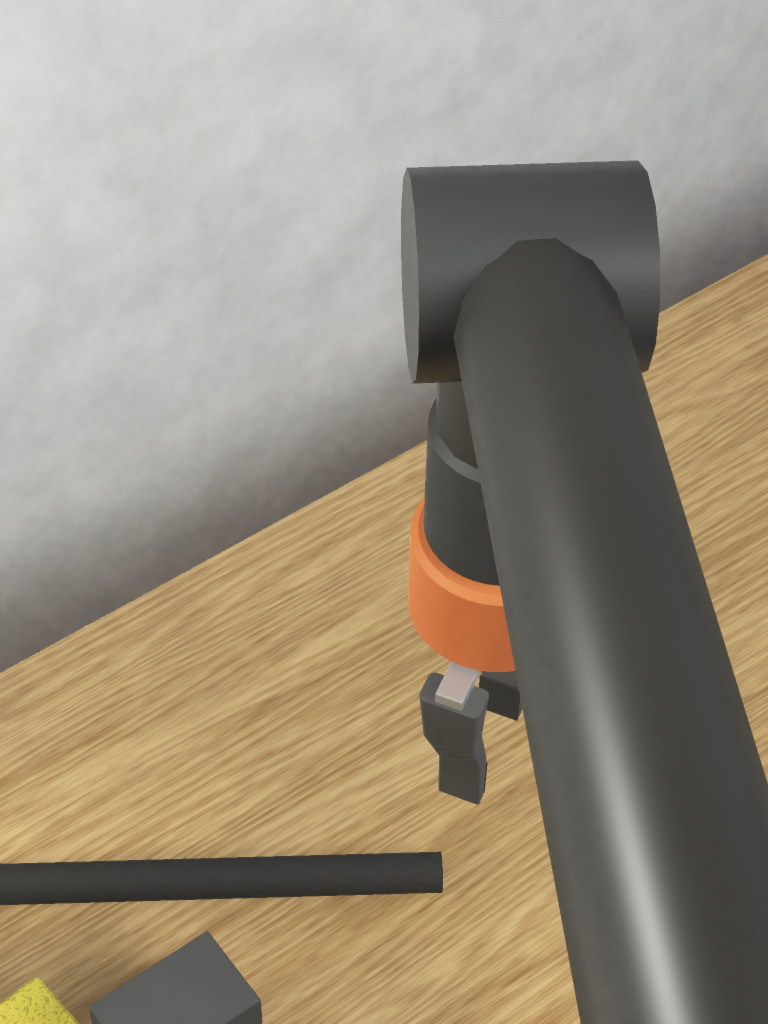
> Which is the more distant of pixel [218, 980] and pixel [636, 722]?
Pixel [218, 980].
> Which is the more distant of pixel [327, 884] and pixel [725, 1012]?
Pixel [327, 884].
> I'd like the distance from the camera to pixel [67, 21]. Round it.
The depth is 127cm.
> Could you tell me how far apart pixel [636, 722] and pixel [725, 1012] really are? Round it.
About 8cm.
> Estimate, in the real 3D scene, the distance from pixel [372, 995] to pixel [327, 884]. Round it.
The distance is about 7cm.
